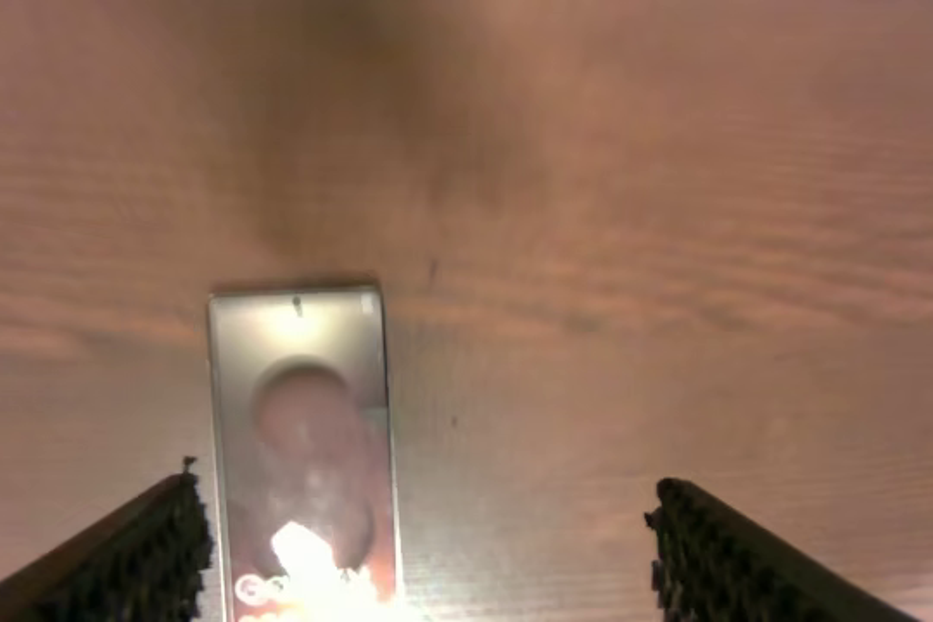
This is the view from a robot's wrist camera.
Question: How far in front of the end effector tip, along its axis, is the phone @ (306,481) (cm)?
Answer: 12.6 cm

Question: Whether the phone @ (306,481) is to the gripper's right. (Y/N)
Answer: N

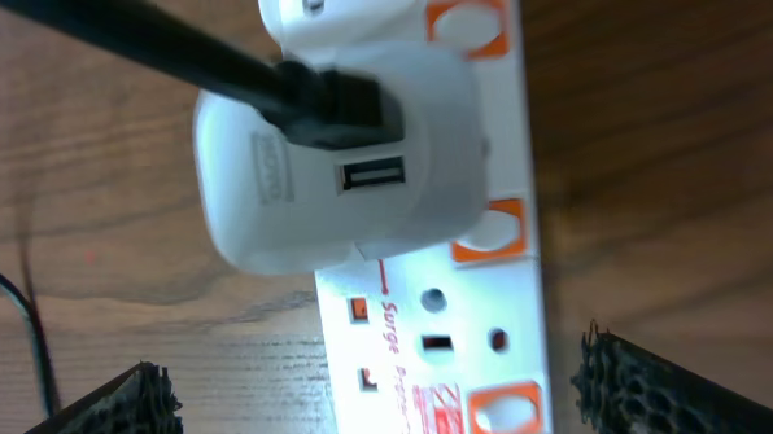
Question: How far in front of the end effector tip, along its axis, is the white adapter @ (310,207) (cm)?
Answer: 1.6 cm

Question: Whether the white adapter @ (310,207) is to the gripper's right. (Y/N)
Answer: N

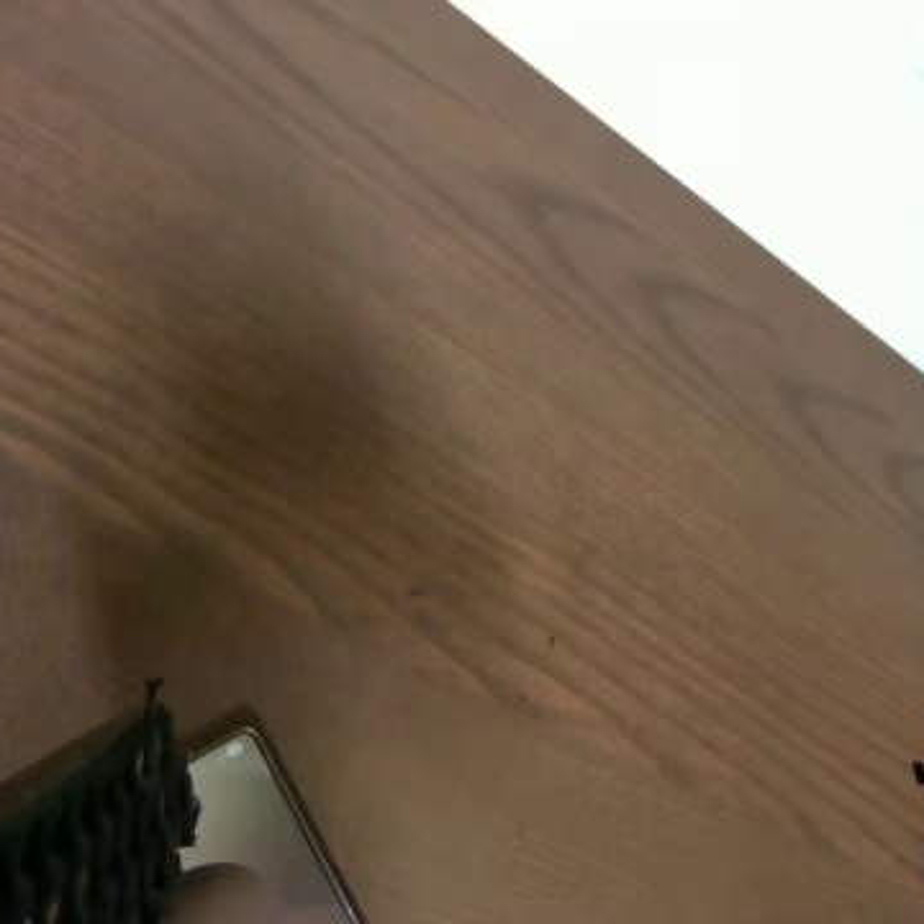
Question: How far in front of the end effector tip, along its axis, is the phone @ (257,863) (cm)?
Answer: 10.5 cm

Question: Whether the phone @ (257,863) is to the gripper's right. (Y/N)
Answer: N

